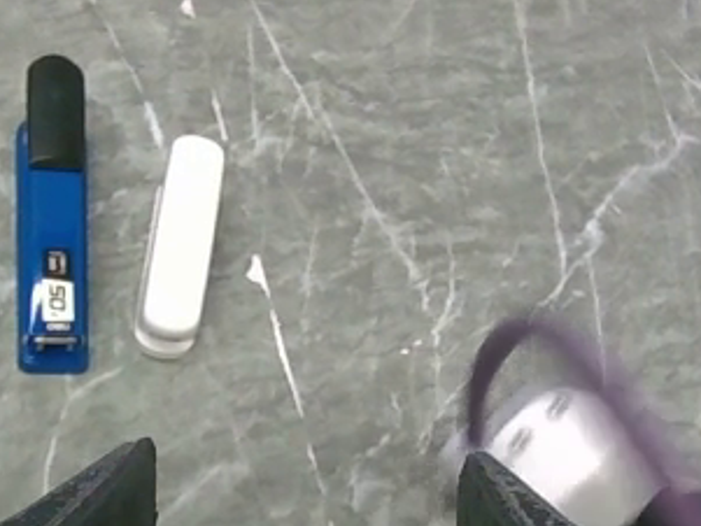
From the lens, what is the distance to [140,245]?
48.1 centimetres

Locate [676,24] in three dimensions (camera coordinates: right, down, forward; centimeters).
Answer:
(26.3, -19.0, 75.8)

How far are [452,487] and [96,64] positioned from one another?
31.4cm

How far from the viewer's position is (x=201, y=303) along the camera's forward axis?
18.63 inches

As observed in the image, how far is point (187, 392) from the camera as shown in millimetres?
444

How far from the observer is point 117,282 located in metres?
0.47

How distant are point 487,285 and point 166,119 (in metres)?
0.21

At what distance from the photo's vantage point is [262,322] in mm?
479

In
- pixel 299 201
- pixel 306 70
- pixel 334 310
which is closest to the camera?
pixel 334 310

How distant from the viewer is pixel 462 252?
551 mm

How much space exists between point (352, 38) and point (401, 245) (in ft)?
0.54

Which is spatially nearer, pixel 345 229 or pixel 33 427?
pixel 33 427

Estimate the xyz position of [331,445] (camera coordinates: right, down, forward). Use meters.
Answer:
(-0.009, 0.092, 0.453)

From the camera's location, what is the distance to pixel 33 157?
429 mm

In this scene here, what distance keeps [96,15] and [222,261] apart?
18.1 centimetres

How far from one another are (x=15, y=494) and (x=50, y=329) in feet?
0.24

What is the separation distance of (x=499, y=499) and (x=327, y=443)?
345mm

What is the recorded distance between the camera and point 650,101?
693 mm

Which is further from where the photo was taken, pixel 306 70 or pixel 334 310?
pixel 306 70

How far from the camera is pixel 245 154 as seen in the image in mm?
537

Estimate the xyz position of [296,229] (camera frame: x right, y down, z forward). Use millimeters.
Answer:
(-30, -18, 520)

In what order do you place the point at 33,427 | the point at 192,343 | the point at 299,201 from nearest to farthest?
the point at 33,427 < the point at 192,343 < the point at 299,201

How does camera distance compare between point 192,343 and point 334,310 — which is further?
point 334,310
